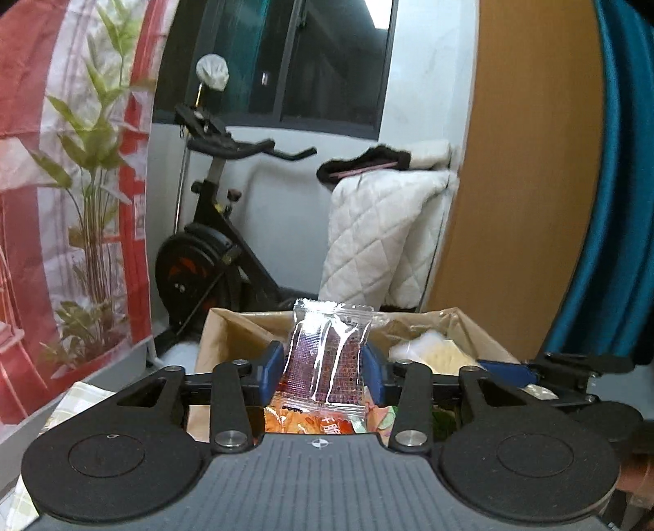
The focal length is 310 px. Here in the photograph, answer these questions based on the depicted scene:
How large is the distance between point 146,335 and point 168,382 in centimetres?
108.9

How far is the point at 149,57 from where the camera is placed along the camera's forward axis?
2.048 ft

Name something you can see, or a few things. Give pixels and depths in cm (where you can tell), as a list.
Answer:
- brown cardboard box [229, 326]: 29.4 cm
- clear-wrapped purple snack packet [327, 351]

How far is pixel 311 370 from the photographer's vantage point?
0.146m

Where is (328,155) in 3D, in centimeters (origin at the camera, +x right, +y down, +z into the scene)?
(2.7, -47.9, 115.2)

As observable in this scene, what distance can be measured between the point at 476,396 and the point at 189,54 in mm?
1818

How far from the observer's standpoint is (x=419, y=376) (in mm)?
90

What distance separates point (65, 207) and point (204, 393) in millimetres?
810

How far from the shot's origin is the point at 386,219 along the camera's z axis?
28.47 inches

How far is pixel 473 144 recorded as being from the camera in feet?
1.628

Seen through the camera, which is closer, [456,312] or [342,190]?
[456,312]

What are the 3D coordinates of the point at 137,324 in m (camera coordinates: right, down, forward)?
(-0.647, 0.174, 0.919)

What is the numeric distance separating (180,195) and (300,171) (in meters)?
0.615

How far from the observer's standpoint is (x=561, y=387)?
6.40 inches

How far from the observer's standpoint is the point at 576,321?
19.08 inches

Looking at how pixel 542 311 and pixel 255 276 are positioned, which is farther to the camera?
pixel 255 276

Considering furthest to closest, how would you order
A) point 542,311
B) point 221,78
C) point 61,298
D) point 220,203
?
point 221,78
point 220,203
point 61,298
point 542,311

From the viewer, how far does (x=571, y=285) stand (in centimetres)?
49.9
